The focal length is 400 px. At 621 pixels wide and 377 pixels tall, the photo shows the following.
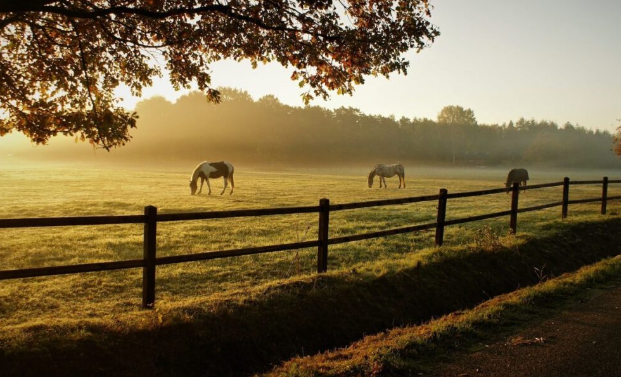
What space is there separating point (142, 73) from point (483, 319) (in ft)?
23.4

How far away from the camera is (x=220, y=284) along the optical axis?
280 inches

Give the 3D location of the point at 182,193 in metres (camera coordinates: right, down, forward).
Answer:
(-7.67, 0.29, 23.90)

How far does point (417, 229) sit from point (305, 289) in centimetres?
316

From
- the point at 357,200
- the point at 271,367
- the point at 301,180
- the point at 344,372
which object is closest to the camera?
the point at 344,372

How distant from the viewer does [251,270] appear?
316 inches

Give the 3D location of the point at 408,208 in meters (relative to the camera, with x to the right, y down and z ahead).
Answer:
(4.37, 0.90, 17.98)

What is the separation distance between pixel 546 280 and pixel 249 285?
5646 mm

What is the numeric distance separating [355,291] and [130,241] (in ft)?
23.3

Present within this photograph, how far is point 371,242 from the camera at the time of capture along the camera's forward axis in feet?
35.1

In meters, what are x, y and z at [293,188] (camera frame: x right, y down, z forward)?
(-1.17, -0.02, 27.85)

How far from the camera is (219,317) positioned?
17.0 ft

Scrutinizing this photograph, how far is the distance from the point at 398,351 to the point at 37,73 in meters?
7.07

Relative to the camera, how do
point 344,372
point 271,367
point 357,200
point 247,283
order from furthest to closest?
1. point 357,200
2. point 247,283
3. point 271,367
4. point 344,372

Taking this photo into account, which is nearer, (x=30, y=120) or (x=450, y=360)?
(x=450, y=360)

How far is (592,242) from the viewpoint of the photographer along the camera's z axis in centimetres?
1076

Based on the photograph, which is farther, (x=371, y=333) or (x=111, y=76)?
(x=111, y=76)

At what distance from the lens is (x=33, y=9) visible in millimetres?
5241

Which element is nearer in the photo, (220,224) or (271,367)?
(271,367)

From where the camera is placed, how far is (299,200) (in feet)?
66.7

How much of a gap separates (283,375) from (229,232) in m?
8.16

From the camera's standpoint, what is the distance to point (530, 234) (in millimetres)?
10362

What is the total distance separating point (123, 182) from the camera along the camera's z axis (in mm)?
31655
